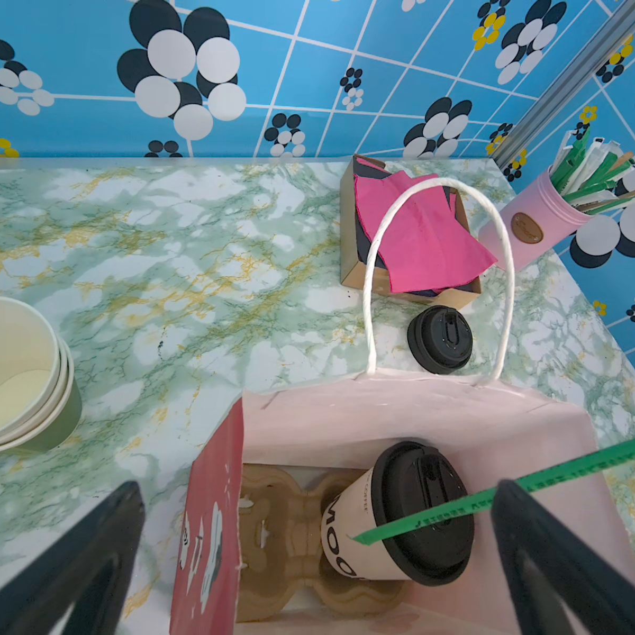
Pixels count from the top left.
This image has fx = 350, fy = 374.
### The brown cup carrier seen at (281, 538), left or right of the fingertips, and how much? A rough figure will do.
Something like 3 cm left.

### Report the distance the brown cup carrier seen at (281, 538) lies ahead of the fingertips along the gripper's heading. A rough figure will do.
Something like 13 cm.

